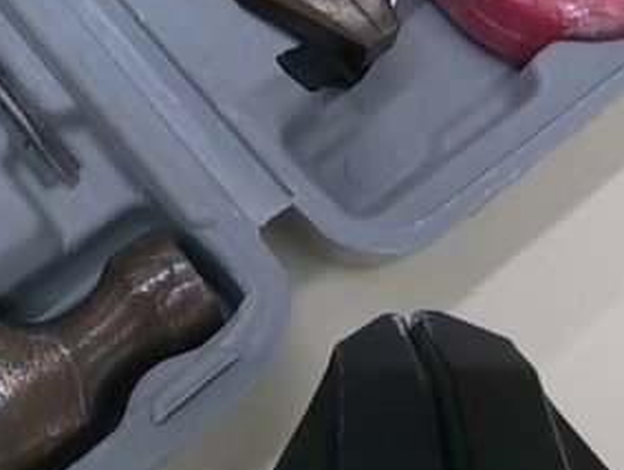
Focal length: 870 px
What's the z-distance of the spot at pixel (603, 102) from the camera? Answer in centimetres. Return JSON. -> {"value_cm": 15.4}
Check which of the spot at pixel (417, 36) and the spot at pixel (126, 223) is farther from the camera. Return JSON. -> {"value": "spot at pixel (417, 36)"}
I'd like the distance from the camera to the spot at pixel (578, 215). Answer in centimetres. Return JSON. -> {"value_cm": 16.8}
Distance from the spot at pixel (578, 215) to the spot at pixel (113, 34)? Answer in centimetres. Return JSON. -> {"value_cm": 9.3}
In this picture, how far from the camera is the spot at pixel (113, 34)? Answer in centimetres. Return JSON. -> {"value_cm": 14.9}
